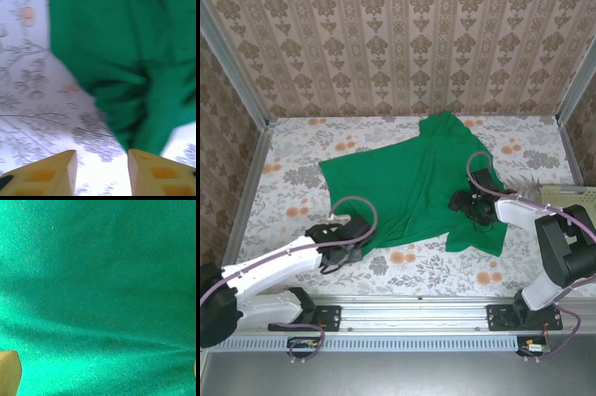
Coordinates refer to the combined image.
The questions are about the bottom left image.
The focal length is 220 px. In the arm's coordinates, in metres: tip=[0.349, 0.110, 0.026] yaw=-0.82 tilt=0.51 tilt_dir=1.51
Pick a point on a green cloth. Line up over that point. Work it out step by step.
Green cloth: at (110, 253)
Where the gripper would land: (116, 351)
Offset right in the image ≈ -0.002 m
Offset up in the image ≈ 0.045 m
Image right, in the arm's axes = (cos(yaw), sin(yaw)) = (cos(-0.82), sin(-0.82)) = (0.682, -0.731)
Image up, in the arm's axes = (-sin(yaw), cos(yaw)) = (0.731, 0.682)
Move = offset right · image right + offset up · image up = -0.002 · (0.682, -0.731) + 0.045 · (0.731, 0.682) = (0.032, 0.032) m
Target = tip + move = (0.349, 0.110) + (0.032, 0.032) = (0.381, 0.142) m
Length of the move = √(0.032² + 0.032²) = 0.045 m
Lined up before moving (within 0.02 m)? 0.045 ≥ 0.02, so no
